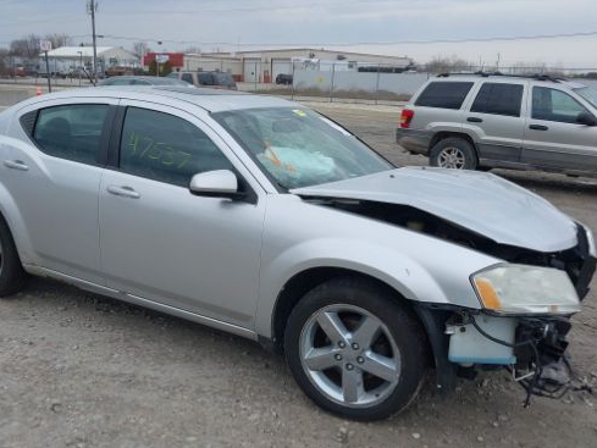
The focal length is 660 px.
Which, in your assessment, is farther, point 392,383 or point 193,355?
point 193,355

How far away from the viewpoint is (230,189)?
3510mm

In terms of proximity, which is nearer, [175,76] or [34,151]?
[34,151]

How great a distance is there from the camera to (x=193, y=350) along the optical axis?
4209mm

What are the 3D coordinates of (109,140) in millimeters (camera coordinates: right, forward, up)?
(-1225, 4229, 538)

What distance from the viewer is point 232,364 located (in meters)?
4.05

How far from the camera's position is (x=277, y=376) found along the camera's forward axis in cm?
392

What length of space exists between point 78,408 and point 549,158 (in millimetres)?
8747

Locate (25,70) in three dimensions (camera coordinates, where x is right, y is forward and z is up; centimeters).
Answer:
(-3106, 7375, 1748)

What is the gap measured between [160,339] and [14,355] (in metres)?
0.91

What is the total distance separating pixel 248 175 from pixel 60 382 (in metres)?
1.60

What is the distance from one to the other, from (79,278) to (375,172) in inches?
82.3

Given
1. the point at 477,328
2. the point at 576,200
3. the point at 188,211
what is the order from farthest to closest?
the point at 576,200
the point at 188,211
the point at 477,328

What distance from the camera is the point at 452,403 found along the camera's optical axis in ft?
12.1

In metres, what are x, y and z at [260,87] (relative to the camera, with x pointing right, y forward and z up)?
(-3.57, 62.02, 12.87)

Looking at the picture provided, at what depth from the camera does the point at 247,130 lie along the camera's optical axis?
401 cm

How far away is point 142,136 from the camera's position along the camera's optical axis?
4.14 m

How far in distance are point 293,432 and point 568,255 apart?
1748 mm

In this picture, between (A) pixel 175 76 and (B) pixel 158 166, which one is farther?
(A) pixel 175 76

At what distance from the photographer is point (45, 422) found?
3321 mm

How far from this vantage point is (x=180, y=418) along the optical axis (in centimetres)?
342

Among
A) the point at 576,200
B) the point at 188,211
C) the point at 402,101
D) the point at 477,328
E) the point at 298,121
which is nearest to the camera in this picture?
the point at 477,328

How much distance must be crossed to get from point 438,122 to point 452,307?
8625 millimetres
